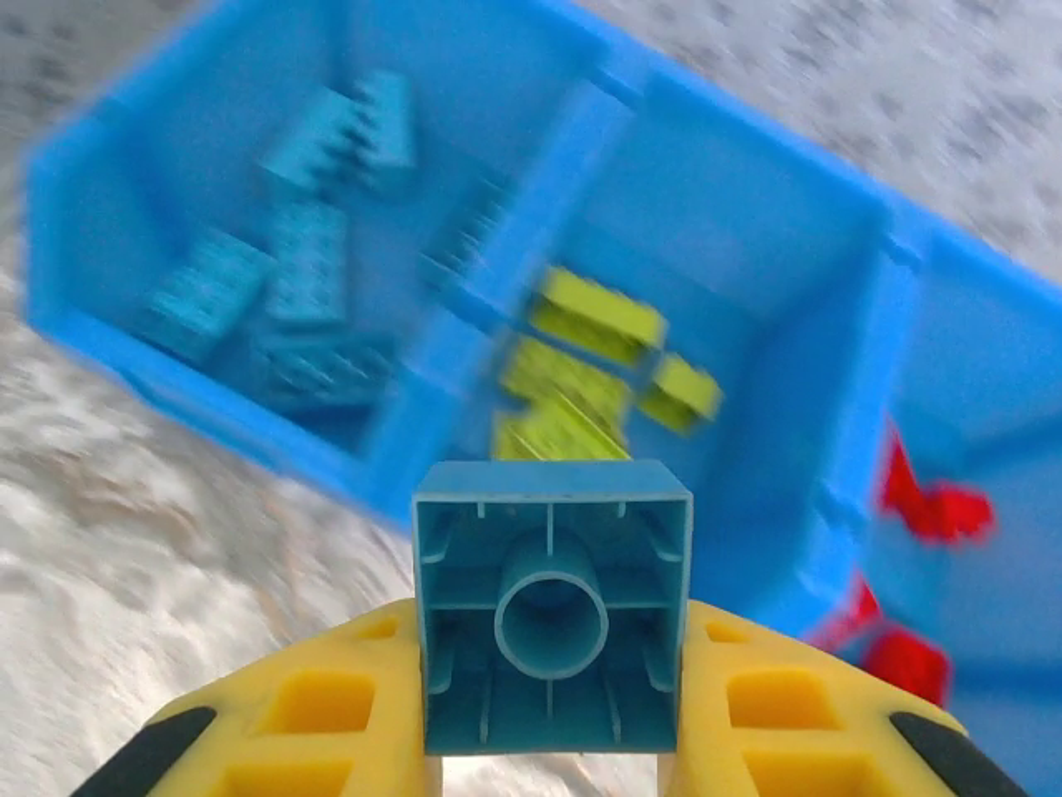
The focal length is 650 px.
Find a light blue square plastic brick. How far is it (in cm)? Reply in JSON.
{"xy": [551, 565], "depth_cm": 7.2}
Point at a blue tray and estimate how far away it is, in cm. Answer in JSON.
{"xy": [838, 311], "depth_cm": 30.4}
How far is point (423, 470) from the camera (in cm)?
23.6
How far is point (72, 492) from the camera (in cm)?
27.8
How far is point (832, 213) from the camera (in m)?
0.321
